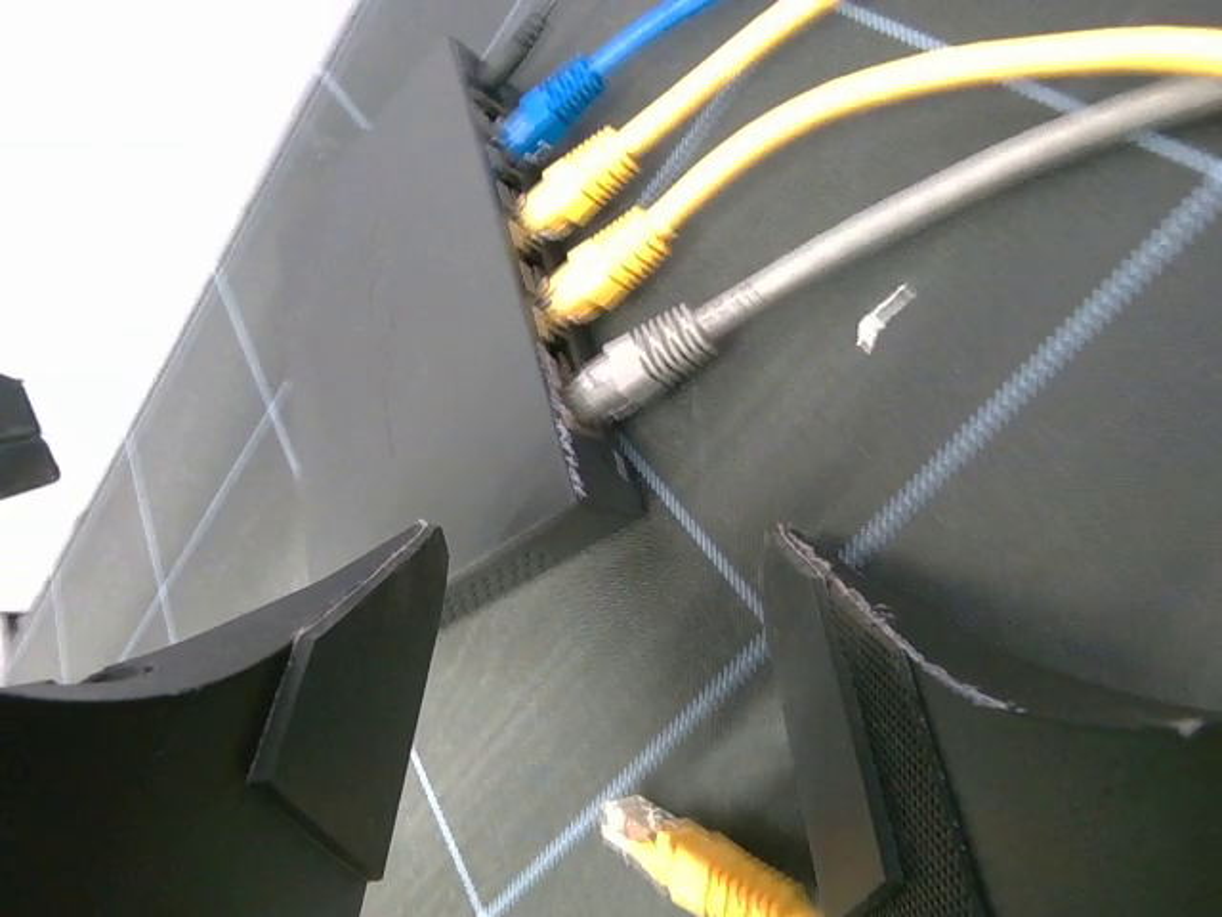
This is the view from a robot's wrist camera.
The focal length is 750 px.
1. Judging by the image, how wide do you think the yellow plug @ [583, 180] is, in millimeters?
16 millimeters
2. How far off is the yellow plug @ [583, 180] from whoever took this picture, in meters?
0.192 meters
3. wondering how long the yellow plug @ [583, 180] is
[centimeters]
3.5 centimeters
